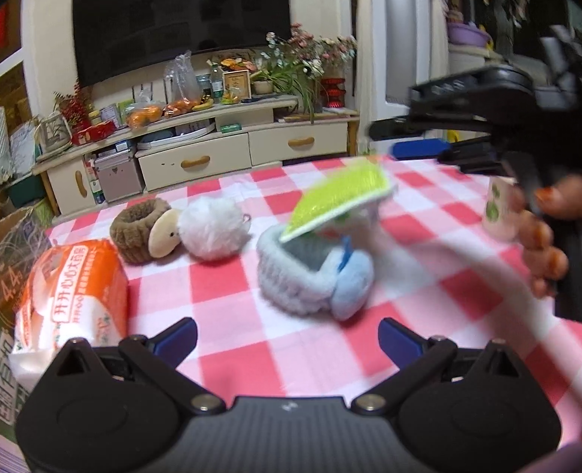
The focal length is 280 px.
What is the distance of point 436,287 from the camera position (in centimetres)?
22.4

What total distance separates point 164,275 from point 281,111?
49.16 inches

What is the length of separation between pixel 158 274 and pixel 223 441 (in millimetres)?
241

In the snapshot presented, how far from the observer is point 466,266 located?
9.64 inches

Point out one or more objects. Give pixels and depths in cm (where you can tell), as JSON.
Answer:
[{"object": "white pompom", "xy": [212, 232], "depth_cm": 24.5}, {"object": "TV cabinet", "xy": [216, 157], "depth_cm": 123.6}, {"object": "cardboard box", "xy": [11, 254]}, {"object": "orange tissue pack", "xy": [74, 291], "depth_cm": 14.0}, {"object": "grey-blue fuzzy band", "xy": [306, 284]}, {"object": "pink checked tablecloth", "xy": [231, 340], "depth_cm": 19.1}]

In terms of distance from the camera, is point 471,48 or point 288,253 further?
point 471,48

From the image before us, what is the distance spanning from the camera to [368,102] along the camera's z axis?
1281mm

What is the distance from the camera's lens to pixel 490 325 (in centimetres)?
18.2

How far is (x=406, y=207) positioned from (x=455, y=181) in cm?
16.3

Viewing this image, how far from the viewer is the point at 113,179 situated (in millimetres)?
1099

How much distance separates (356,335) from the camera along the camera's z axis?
19.1cm

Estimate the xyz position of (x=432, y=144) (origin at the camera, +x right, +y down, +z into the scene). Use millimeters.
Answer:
(82, -55, 141)

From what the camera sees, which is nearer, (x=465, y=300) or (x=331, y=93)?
(x=465, y=300)

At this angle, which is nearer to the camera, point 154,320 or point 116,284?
point 116,284

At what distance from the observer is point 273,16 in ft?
3.741

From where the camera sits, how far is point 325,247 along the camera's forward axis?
0.204 m

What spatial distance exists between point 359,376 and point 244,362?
0.257 ft

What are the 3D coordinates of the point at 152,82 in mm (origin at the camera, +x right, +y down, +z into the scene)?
(-724, -831, 1185)
